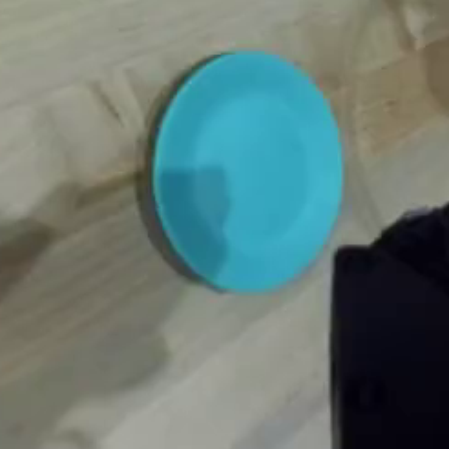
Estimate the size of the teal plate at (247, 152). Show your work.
True span ≈ 11.4 cm
Edges: (247, 52), (247, 291)
Span in the image = 291 − 52 = 239 px
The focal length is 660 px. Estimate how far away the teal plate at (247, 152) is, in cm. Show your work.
Distance from the camera = focal length × true span ÷ span in the image = 660 × 11.4 ÷ 239 = 31.5 cm
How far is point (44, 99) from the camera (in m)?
0.257
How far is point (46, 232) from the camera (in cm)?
25.8
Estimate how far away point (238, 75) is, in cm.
31.4
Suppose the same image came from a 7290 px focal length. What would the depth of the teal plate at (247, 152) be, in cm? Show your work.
Distance from the camera = focal length × true span ÷ span in the image = 7290 × 11.4 ÷ 239 = 347.7 cm
